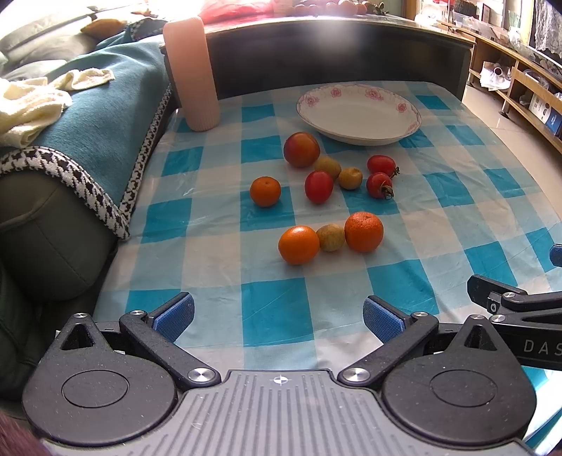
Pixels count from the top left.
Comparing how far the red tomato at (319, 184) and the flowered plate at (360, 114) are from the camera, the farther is the flowered plate.
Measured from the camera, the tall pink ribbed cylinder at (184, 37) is 25.8 cm away.
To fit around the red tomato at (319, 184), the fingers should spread 2.9 cm.
